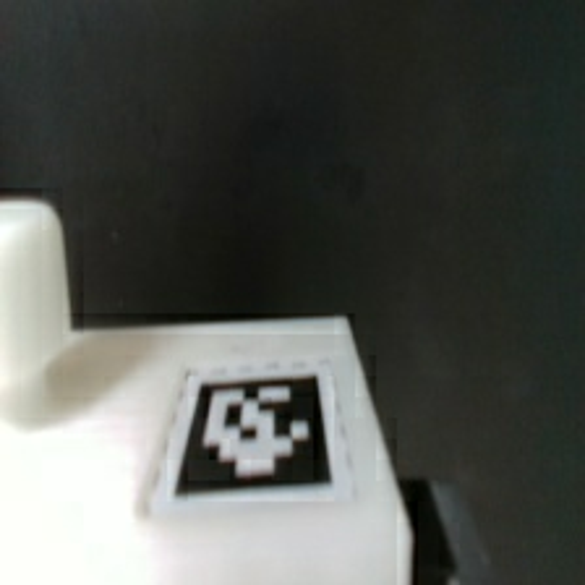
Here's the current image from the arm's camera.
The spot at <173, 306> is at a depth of 13.5 centimetres.
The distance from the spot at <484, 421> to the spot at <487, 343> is 1.7 centimetres.
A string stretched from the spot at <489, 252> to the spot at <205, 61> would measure 9.6 centimetres.
